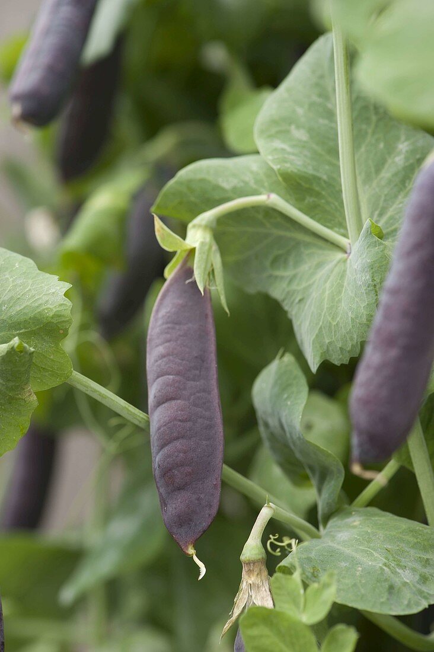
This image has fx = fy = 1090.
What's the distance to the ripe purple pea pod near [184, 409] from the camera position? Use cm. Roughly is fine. I'd say 25 centimeters.
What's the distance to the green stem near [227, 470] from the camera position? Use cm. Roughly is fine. I'd say 27 centimeters.
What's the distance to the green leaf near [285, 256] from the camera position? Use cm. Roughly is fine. I'd say 30 centimeters.
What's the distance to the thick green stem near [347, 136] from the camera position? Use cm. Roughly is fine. I'd say 27 centimeters.
